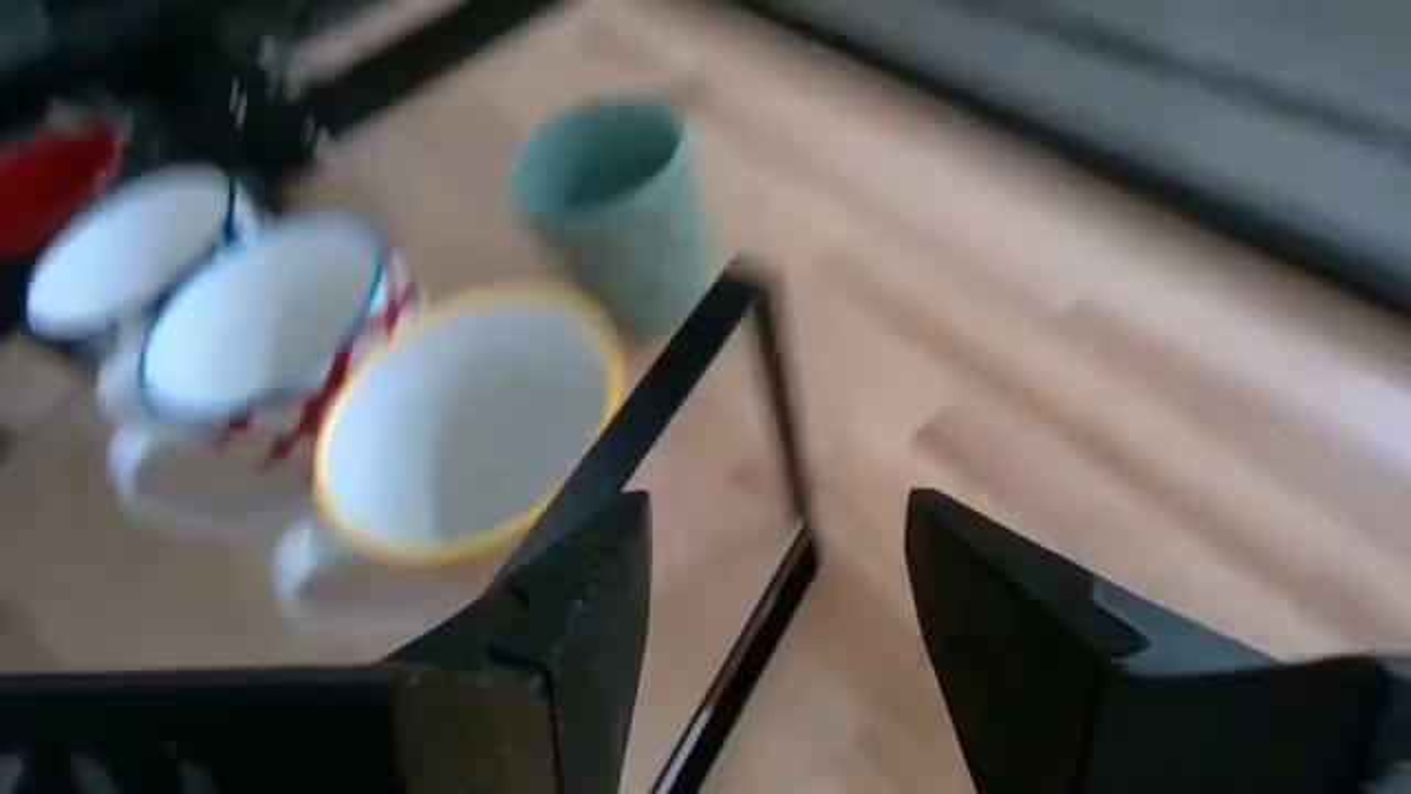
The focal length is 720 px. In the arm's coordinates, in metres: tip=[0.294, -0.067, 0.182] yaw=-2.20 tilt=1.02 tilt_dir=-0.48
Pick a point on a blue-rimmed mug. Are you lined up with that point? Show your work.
Blue-rimmed mug: at (217, 387)
Spot straight below the gripper: (874, 760)
Error right in the image ≈ -0.176 m
Error up in the image ≈ 0.082 m
Image right, in the arm's axes = (cos(yaw), sin(yaw)) = (cos(-2.20), sin(-2.20)) = (-0.589, -0.808)
Image up, in the arm's axes = (-sin(yaw), cos(yaw)) = (0.808, -0.589)
Move = error right × image right + error up × image up = -0.176 × (-0.589, -0.808) + 0.082 × (0.808, -0.589) = (0.170, 0.094) m
Goal = tip + move = (0.294, -0.067) + (0.170, 0.094) = (0.464, 0.027) m
Distance to move = √(0.170² + 0.094²) = 0.194 m
Lined up (within 0.02 m)? 0.194 ≥ 0.02, so no
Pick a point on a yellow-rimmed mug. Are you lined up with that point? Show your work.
Yellow-rimmed mug: at (472, 409)
Spot straight below the gripper: (874, 760)
Error right in the image ≈ -0.088 m
Error up in the image ≈ 0.062 m
Image right, in the arm's axes = (cos(yaw), sin(yaw)) = (cos(-2.20), sin(-2.20)) = (-0.589, -0.808)
Image up, in the arm's axes = (-sin(yaw), cos(yaw)) = (0.808, -0.589)
Move = error right × image right + error up × image up = -0.088 × (-0.589, -0.808) + 0.062 × (0.808, -0.589) = (0.102, 0.035) m
Goal = tip + move = (0.294, -0.067) + (0.102, 0.035) = (0.396, -0.032) m
Distance to move = √(0.102² + 0.035²) = 0.108 m
Lined up (within 0.02 m)? 0.108 ≥ 0.02, so no
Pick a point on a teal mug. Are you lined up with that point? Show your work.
Teal mug: at (600, 175)
Spot straight below the gripper: (874, 760)
Error right in the image ≈ -0.105 m
Error up in the image ≈ 0.276 m
Image right, in the arm's axes = (cos(yaw), sin(yaw)) = (cos(-2.20), sin(-2.20)) = (-0.589, -0.808)
Image up, in the arm's axes = (-sin(yaw), cos(yaw)) = (0.808, -0.589)
Move = error right × image right + error up × image up = -0.105 × (-0.589, -0.808) + 0.276 × (0.808, -0.589) = (0.285, -0.078) m
Goal = tip + move = (0.294, -0.067) + (0.285, -0.078) = (0.579, -0.145) m
Distance to move = √(0.285² + (-0.078)²) = 0.295 m
Lined up (within 0.02 m)? 0.295 ≥ 0.02, so no
